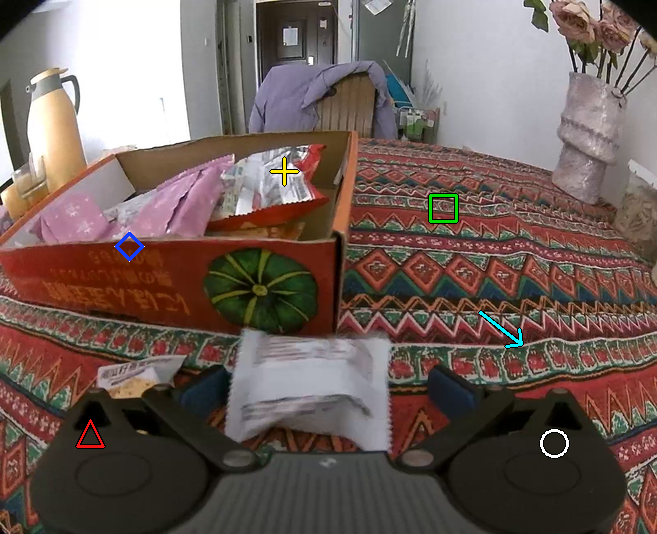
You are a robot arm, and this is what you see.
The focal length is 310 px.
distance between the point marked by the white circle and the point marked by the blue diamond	184 millimetres
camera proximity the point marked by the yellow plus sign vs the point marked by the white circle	the point marked by the white circle
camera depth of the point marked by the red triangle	51 millimetres
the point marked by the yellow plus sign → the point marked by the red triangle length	195 millimetres
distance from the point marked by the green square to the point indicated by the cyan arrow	190 millimetres
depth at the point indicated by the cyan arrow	167 millimetres
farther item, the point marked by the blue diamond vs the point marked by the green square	the point marked by the green square
